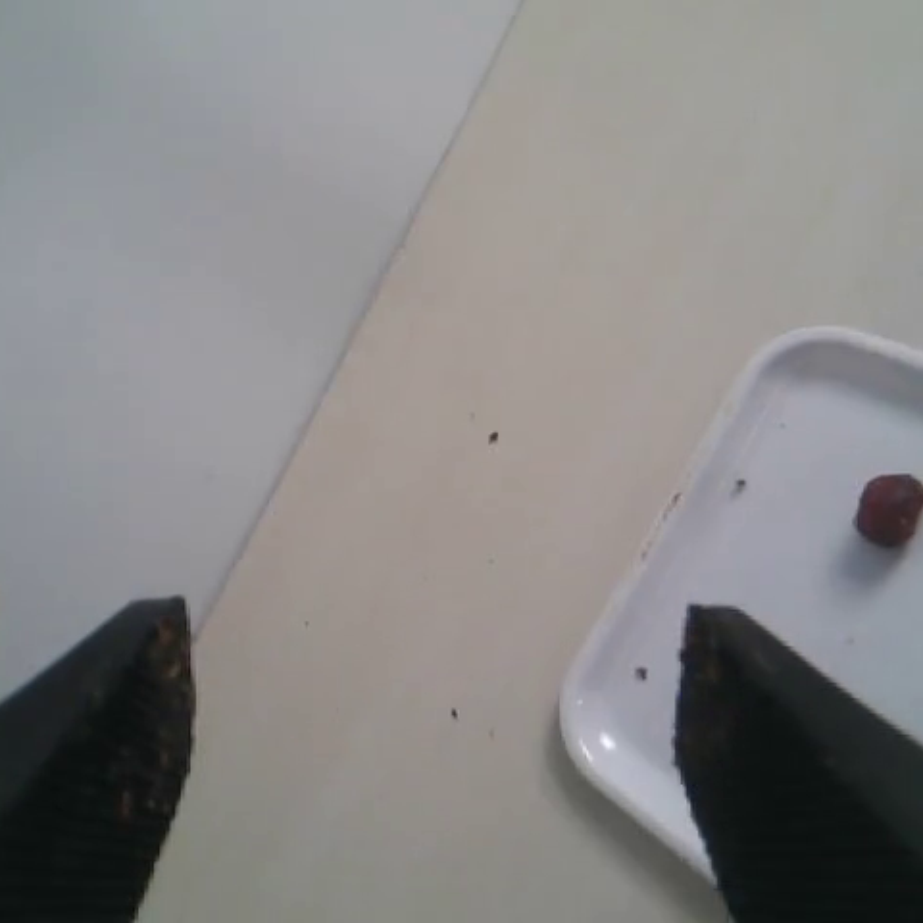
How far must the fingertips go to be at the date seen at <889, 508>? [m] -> 0.245
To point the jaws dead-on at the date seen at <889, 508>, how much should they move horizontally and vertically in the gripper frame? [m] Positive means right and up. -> (0.149, -0.066)
